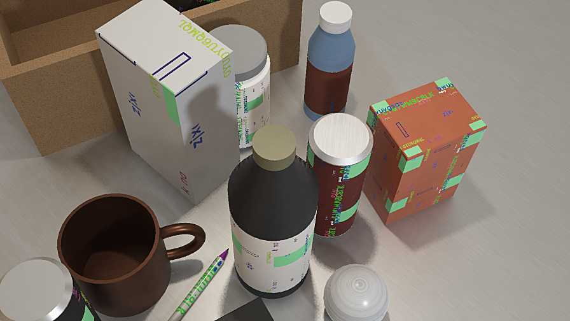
**depth of the box seen at x=419, y=148
[centimeters] No need to be exact. Just the number.**
51

**depth of the can seen at x=338, y=169
[centimeters] No need to be exact. Just the number.**
49

**depth of the bottle seen at x=329, y=62
[centimeters] No need to be exact. Just the number.**
59

**depth of point x=44, y=196
[centimeters] No need to be exact. Just the number.**
62

**depth of point x=81, y=226
[centimeters] No need to be exact. Just the number.**
54

**depth of point x=280, y=247
[centimeters] No need to be exact. Just the number.**
48

